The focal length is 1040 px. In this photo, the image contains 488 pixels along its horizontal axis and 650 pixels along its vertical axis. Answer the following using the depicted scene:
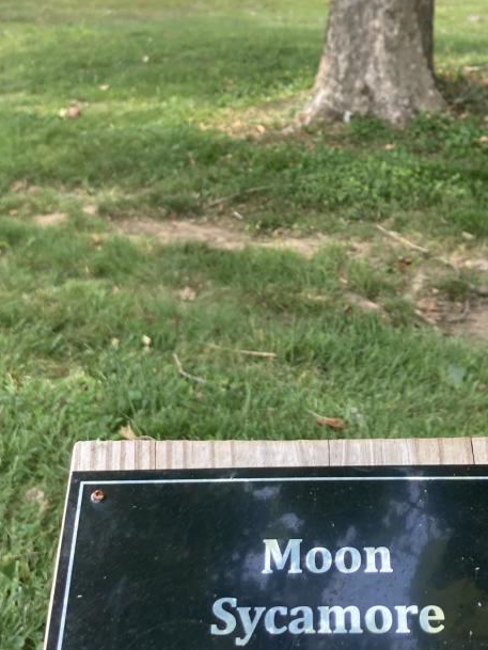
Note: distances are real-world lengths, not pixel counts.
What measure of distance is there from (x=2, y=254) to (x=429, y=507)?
2891mm

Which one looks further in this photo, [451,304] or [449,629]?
[451,304]

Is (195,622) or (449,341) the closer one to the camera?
(195,622)

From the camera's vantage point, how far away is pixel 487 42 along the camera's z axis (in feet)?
27.1

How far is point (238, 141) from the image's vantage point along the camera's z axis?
18.2 ft

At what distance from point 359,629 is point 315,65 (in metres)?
6.32

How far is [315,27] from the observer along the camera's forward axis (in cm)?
928

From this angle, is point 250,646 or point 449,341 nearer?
point 250,646

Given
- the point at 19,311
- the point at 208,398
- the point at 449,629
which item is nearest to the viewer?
the point at 449,629

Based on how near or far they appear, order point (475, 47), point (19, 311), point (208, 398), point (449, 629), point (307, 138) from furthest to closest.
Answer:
point (475, 47)
point (307, 138)
point (19, 311)
point (208, 398)
point (449, 629)

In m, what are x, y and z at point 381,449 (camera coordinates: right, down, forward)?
(0.21, 0.19, 1.56)

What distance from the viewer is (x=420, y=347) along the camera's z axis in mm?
3251

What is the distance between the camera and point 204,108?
20.7 ft

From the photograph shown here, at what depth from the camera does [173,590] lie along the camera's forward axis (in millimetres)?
1502

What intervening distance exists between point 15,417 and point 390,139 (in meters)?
3.32

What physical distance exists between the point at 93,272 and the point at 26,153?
1724mm

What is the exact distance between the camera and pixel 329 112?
5877 millimetres

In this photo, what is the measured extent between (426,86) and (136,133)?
1.69m

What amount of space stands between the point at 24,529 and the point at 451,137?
150 inches

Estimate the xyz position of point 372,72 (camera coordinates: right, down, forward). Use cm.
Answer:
(73, -144, 581)

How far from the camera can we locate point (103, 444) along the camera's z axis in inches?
64.1

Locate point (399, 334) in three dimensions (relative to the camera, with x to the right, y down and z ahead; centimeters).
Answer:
(51, 3, 336)

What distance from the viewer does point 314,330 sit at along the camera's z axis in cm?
337
